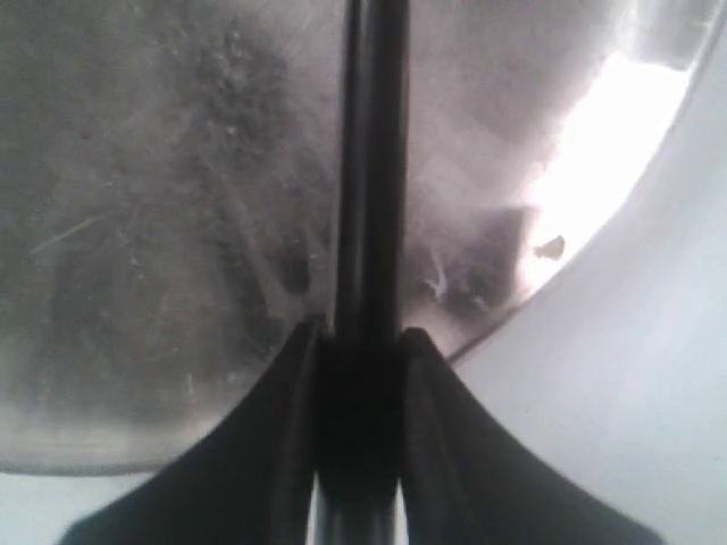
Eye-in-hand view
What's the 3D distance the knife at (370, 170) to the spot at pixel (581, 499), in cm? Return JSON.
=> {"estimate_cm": 6.7}
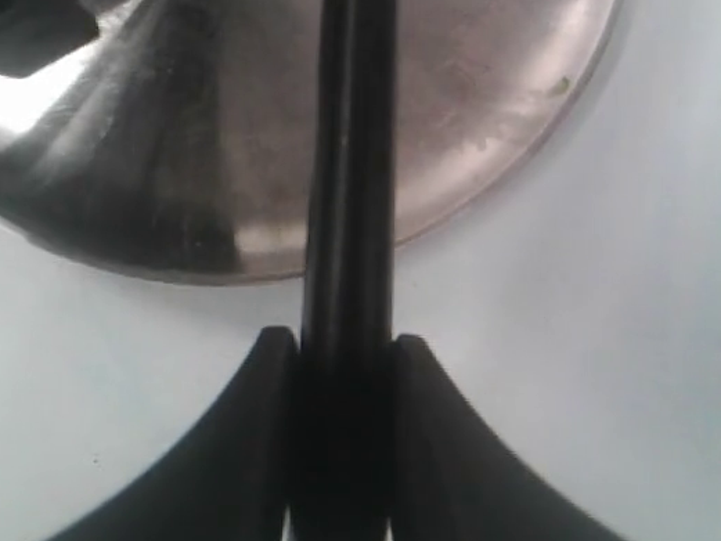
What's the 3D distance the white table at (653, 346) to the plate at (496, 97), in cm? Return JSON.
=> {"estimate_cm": 9.2}
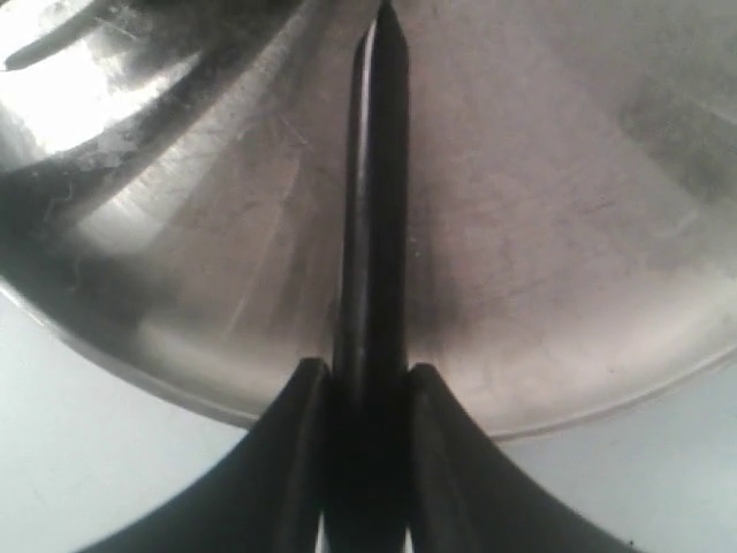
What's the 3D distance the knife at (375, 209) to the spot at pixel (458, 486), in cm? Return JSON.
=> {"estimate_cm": 5.6}
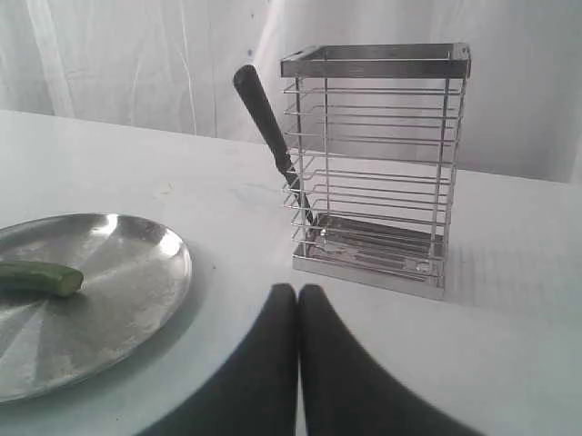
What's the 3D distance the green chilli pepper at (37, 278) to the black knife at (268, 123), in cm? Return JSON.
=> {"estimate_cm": 25.3}
